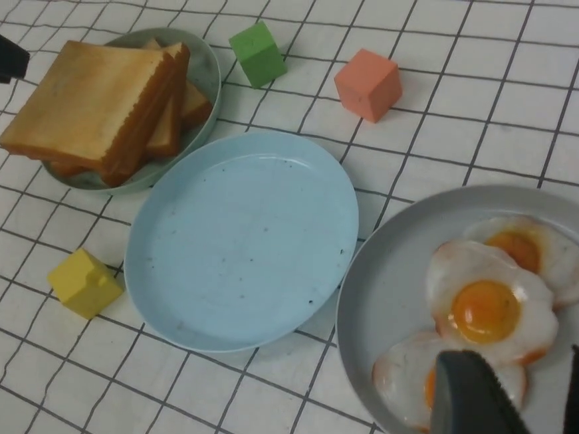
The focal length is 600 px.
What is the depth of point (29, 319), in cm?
49.7
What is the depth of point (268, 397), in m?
0.403
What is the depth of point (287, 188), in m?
0.476
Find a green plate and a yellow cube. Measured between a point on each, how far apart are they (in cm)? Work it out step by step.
Green plate: at (204, 68), depth ≈ 55.8 cm
Yellow cube: at (86, 286), depth ≈ 45.2 cm
Difference across the image ≈ 20.9 cm
Depth difference = 55.8 − 45.2 = 10.6 cm
Distance = √(difference across the image² + depth difference²) = √(20.9² + 10.6²) = 23.4 cm
